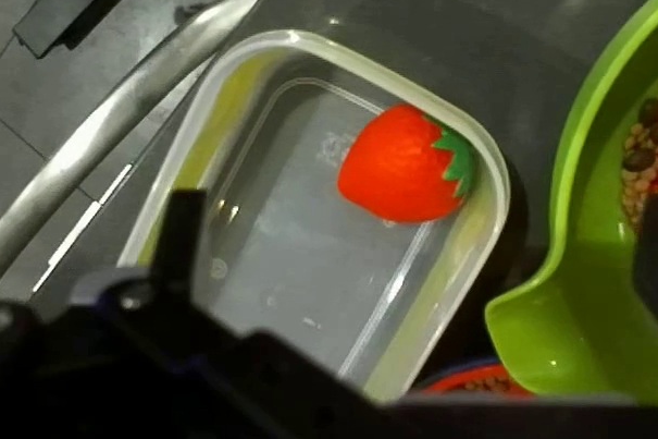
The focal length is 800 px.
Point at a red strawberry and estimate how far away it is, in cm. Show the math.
Position in the image: (405, 179)
Endpoints: (357, 139), (462, 201)
Size in pixels = sqrt((462 - 357)^2 + (201 - 139)^2) = 122 px
Actual size ≈ 4.4 cm
Distance = focal length * actual size / size in pixels = 800 * 4.4 / 122 = 28.9 cm
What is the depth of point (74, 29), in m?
1.249
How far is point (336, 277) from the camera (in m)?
0.345
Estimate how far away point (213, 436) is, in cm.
9.2
